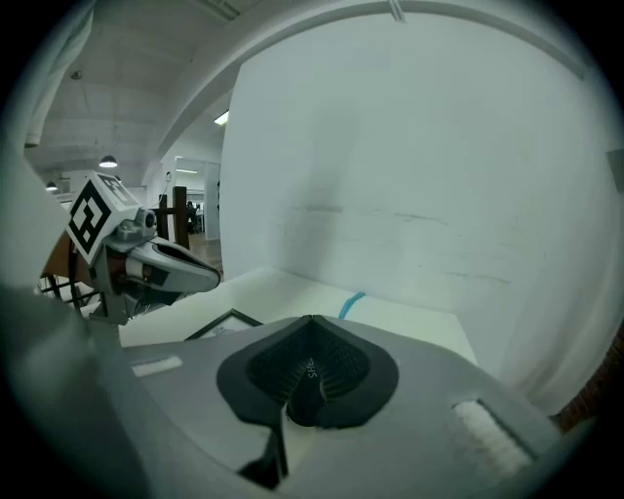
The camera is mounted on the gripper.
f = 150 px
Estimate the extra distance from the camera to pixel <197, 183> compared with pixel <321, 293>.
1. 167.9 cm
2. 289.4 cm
2
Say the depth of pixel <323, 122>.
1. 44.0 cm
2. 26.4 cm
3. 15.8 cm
1
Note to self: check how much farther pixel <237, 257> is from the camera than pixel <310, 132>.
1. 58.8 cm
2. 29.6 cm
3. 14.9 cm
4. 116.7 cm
2
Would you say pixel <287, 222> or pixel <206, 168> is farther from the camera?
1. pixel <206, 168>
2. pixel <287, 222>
1
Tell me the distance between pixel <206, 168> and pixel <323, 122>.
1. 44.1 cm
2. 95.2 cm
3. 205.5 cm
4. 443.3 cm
4
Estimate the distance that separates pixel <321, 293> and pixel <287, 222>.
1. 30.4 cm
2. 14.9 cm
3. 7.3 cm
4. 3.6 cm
1
